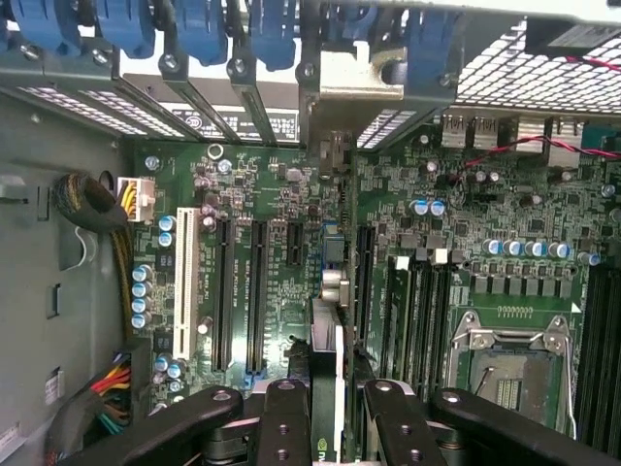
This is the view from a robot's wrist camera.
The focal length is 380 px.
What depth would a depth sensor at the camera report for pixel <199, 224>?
About 220 millimetres.
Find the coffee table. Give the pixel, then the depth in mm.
I don't see the coffee table anywhere in the frame.
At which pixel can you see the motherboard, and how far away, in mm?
<292, 194>, 224 millimetres
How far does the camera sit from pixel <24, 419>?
It's about 152 millimetres away.
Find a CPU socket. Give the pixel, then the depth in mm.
<509, 364>, 232 millimetres
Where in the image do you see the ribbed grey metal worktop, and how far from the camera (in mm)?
I can't spot any ribbed grey metal worktop.
